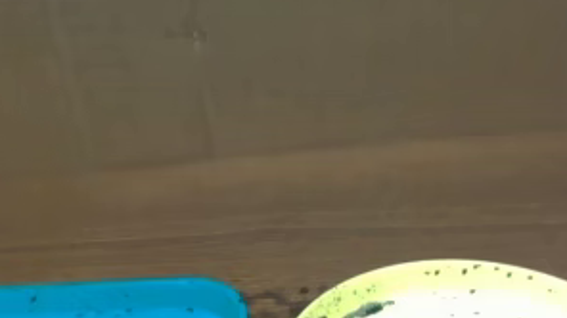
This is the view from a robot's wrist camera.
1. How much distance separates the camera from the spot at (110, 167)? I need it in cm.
66.6 centimeters
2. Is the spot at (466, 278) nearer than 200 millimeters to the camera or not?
no
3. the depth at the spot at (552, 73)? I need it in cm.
57.8 centimeters
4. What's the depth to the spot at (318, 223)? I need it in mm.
501 millimeters
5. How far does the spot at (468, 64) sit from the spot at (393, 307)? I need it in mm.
289 millimeters
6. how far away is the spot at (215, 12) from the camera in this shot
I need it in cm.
58.9 centimeters
